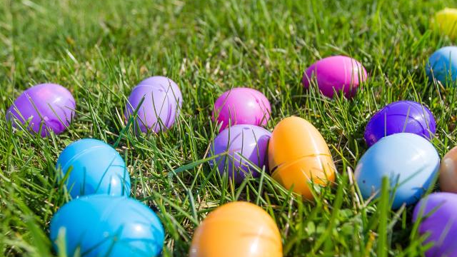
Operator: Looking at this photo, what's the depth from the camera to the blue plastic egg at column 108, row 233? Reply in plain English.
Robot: Close to 23.0 cm.
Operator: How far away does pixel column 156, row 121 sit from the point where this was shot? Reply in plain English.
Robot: It's 33.0 cm away.
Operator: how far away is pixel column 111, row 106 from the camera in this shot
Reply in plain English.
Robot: It's 35.5 cm away.
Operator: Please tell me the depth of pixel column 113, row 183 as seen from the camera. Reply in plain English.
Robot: That's 27.1 cm.
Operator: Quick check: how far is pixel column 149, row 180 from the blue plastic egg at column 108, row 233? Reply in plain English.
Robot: They're about 7.4 cm apart.
